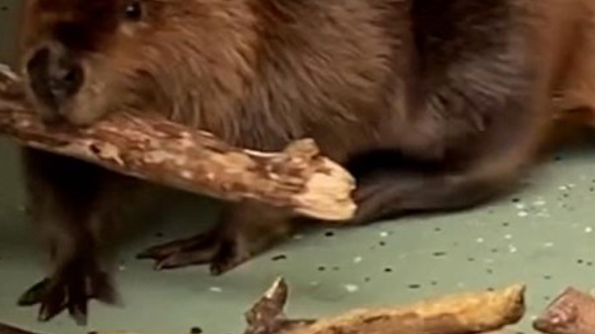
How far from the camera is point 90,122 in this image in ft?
4.64

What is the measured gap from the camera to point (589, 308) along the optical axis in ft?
3.74

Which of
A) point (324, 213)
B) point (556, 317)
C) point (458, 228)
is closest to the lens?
point (556, 317)

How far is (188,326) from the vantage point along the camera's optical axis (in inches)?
54.9

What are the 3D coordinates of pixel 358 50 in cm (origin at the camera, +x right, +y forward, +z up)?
(5, 152, 10)

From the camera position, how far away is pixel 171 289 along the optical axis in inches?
58.4

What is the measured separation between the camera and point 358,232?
1.61 metres

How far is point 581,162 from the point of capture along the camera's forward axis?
5.88 feet

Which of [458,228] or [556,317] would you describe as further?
[458,228]

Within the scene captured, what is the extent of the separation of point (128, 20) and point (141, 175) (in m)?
0.12

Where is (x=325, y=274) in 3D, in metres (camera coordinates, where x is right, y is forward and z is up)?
(0.02, 1.51, -0.09)

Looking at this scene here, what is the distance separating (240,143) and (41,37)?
0.19 m

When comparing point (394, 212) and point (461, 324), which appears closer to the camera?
point (461, 324)

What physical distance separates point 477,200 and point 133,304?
1.20 feet

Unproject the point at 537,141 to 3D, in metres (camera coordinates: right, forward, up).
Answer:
(0.22, 1.70, 0.02)

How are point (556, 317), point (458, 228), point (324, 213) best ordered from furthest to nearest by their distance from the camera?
point (458, 228) → point (324, 213) → point (556, 317)

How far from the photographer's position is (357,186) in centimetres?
163

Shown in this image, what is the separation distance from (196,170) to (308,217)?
16cm

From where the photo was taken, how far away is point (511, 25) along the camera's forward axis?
162 centimetres

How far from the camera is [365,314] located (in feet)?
3.93

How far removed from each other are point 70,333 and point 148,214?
299 millimetres

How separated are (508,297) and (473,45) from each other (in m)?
0.50
